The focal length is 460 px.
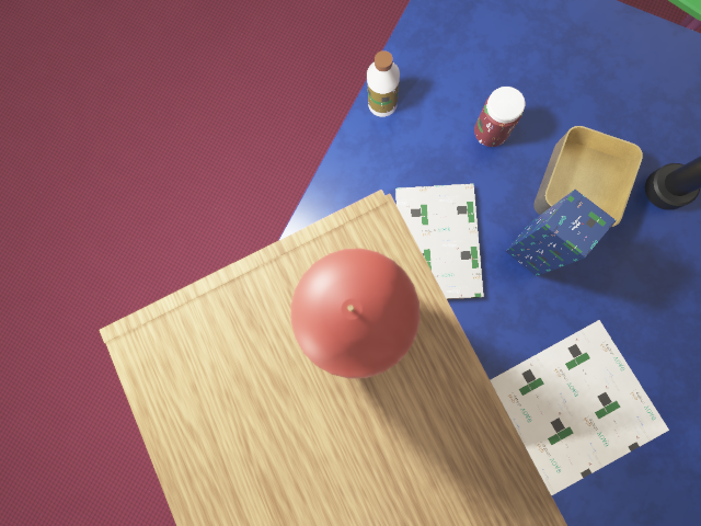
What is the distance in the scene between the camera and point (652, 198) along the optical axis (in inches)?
32.41

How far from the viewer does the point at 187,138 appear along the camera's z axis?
1.901 metres

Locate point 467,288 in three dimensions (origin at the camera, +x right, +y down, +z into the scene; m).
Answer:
(0.207, 0.046, 0.812)

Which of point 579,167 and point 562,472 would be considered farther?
point 579,167

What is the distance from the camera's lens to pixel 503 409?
0.862 feet

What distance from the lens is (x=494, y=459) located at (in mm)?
259

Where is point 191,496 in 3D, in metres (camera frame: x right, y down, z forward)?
(-0.093, 0.136, 0.266)

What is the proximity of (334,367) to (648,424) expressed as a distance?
0.788 meters

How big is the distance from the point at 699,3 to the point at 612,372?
1.265 m

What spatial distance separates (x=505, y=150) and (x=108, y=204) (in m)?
1.634

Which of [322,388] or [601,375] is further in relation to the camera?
[601,375]

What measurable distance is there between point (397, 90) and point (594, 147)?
0.381 metres

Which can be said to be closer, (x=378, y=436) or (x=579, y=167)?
(x=378, y=436)

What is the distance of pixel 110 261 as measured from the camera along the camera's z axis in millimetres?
1839

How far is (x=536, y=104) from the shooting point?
2.880 feet

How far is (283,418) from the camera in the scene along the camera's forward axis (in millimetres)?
270

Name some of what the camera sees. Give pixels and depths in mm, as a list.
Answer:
- book [446, 235]: 829 mm
- bottle [382, 84]: 787 mm
- box [561, 235]: 636 mm
- bin [590, 171]: 848 mm

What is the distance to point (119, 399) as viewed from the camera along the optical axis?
175.1 cm
